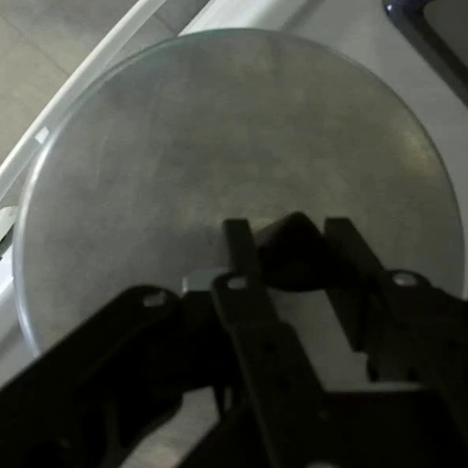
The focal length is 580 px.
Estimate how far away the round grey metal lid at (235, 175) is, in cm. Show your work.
True size ≈ 13.2 cm
Edges: (21, 205), (434, 148)
Apparent size = √((434 − 21)² + (205 − 148)²) = 417 px
Depth = focal length × true size / apparent size = 580 × 13.2 / 417 = 18.4 cm
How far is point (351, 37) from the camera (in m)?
0.362
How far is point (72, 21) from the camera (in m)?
1.217
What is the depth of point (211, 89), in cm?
18.1
